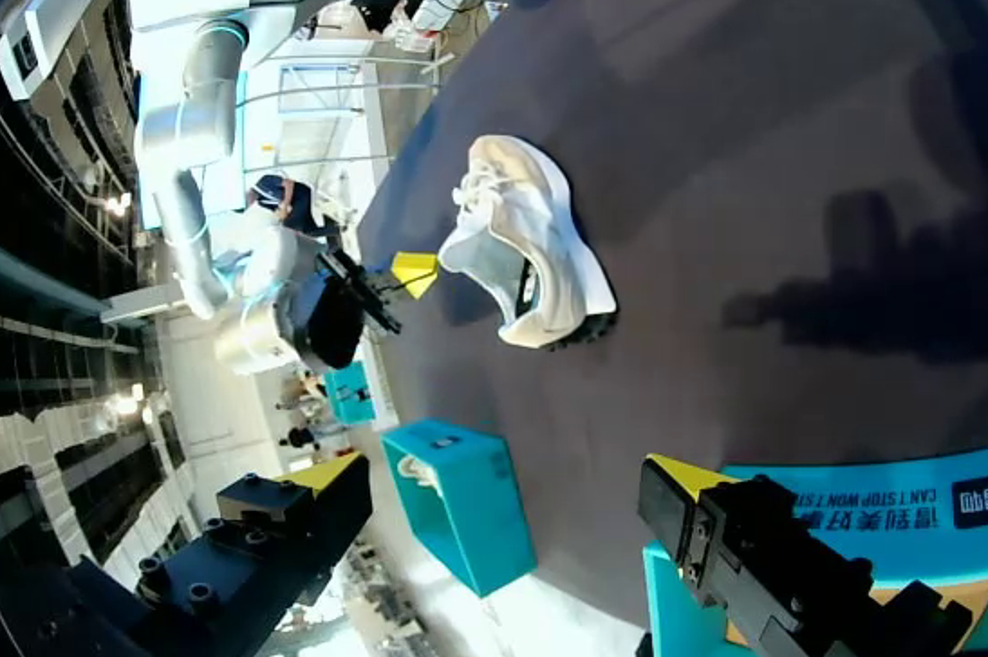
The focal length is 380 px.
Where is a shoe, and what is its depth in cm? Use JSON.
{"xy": [528, 237], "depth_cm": 37.4}
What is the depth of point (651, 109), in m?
0.31
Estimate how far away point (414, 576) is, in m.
5.49
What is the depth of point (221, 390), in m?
5.57
